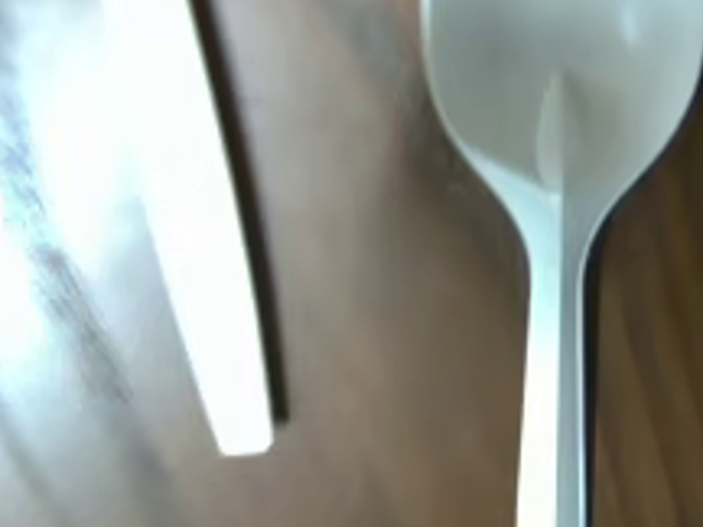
Prompt: Of the white plastic spoon located at (564, 102) and point (30, 284), which one is farther from the camera?
Response: Point (30, 284) lies farther out.

Prompt: Estimate how far from the lens point (509, 349) is.
Response: The depth is 16.5 centimetres.

Prompt: How far is the white plastic spoon located at (564, 102) from point (245, 401)?
Response: Best guess: 7.0 centimetres.

Prompt: How far back from the lens is point (109, 304)?
Response: Looks like 16.9 centimetres.

Prompt: Say the depth of point (489, 310).
Response: I'd say 16.3 centimetres.

Prompt: For this image, determine the depth of point (245, 401).
Response: Close to 17.3 centimetres.

Prompt: Point (558, 17) is how far from the camera?
Response: It's 14.1 centimetres away.

Prompt: point (532, 489) further than 10 centimetres from cam
Response: yep

